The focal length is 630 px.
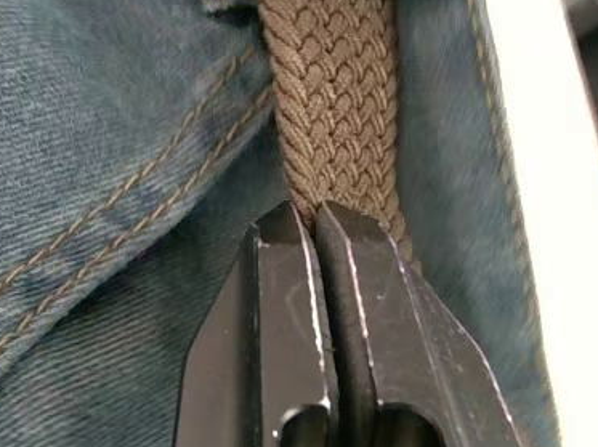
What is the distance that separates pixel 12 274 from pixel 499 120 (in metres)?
0.08

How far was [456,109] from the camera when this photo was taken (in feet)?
0.37

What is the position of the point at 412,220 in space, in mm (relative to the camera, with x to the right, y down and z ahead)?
(20, -1, 116)

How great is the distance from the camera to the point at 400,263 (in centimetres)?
7.6

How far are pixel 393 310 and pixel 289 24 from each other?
0.05 metres

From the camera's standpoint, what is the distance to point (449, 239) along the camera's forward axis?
0.375 feet

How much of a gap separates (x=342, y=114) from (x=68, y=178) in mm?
42

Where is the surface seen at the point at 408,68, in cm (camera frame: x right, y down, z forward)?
(2.0, -2.8, 11.4)

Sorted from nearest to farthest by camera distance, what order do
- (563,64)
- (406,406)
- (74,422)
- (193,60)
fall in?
1. (406,406)
2. (74,422)
3. (193,60)
4. (563,64)

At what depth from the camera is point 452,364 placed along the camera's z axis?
0.07m

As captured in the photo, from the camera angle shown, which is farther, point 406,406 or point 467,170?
point 467,170

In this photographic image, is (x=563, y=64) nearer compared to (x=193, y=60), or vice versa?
(x=193, y=60)

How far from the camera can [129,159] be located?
0.10m

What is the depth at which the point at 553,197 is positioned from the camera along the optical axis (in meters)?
0.20

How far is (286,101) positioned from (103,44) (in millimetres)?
35

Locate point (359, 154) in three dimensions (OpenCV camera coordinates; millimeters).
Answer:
(9, -11, 101)

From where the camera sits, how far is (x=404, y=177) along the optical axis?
116mm

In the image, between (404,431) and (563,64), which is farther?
(563,64)

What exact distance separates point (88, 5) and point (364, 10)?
1.88 inches

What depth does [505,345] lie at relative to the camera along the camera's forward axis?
11.0cm

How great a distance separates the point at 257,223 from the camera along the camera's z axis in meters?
0.08

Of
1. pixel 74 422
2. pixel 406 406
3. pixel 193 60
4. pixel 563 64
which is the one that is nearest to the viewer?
pixel 406 406

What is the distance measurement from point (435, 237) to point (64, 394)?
6.7 centimetres
